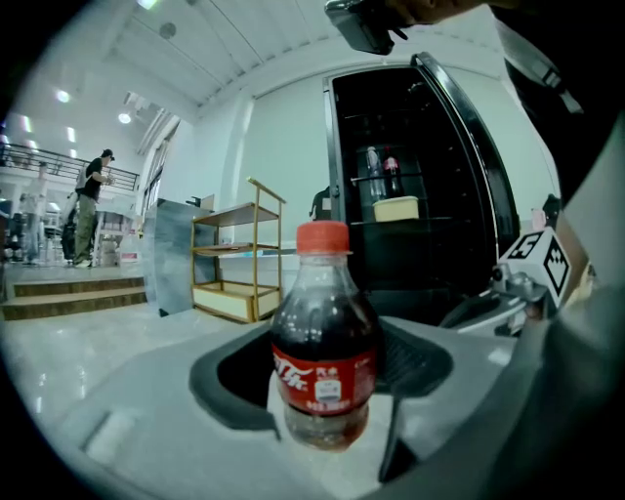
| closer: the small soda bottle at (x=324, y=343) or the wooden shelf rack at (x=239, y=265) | the small soda bottle |
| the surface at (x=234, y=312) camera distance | 69.5 cm |
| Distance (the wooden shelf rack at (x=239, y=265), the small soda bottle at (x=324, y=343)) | 116.4 cm |
